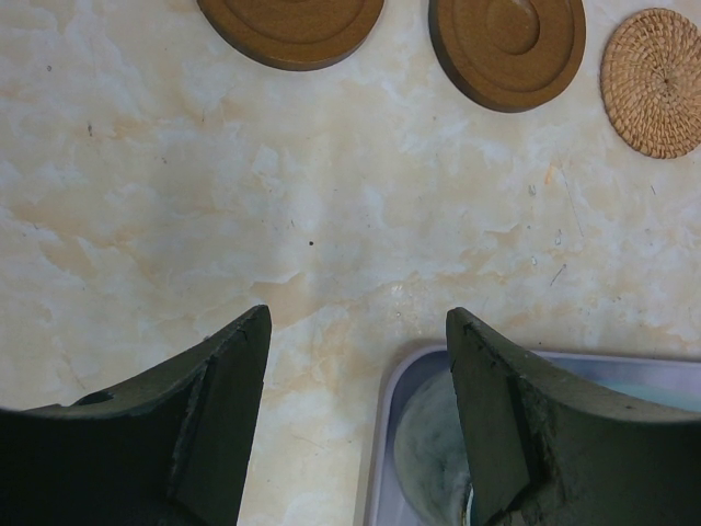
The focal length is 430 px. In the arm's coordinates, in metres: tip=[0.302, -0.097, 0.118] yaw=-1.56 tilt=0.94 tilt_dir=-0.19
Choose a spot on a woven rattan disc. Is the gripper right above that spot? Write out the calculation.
Woven rattan disc: pixel (651, 68)
Where the gripper would land: (313, 304)
Error right in the picture: about 0.241 m
Error up in the picture: about 0.166 m
Picture right, in the arm's axes = (cos(yaw), sin(yaw)) = (cos(-1.56), sin(-1.56)) = (0.011, -1.000)
Picture up, in the arm's axes = (-sin(yaw), cos(yaw)) = (1.000, 0.011)
Move = error right * picture right + error up * picture up = 0.241 * (0.011, -1.000) + 0.166 * (1.000, 0.011) = (0.169, -0.239) m
Goal = tip + move = (0.302, -0.097) + (0.169, -0.239) = (0.471, -0.336) m
Length of the move = sqrt(0.169^2 + (-0.239)^2) = 0.293 m
Lined up (within 0.02 m)? 0.293 >= 0.02, so no
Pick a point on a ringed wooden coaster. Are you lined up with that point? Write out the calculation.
Ringed wooden coaster: pixel (512, 54)
Where the gripper would land: (313, 304)
Error right in the picture: about 0.125 m
Error up in the picture: about 0.160 m
Picture right, in the arm's axes = (cos(yaw), sin(yaw)) = (cos(-1.56), sin(-1.56)) = (0.011, -1.000)
Picture up, in the arm's axes = (-sin(yaw), cos(yaw)) = (1.000, 0.011)
Move = error right * picture right + error up * picture up = 0.125 * (0.011, -1.000) + 0.160 * (1.000, 0.011) = (0.161, -0.123) m
Goal = tip + move = (0.302, -0.097) + (0.161, -0.123) = (0.463, -0.220) m
Length of the move = sqrt(0.161^2 + (-0.123)^2) = 0.203 m
Lined up (within 0.02 m)? 0.203 >= 0.02, so no
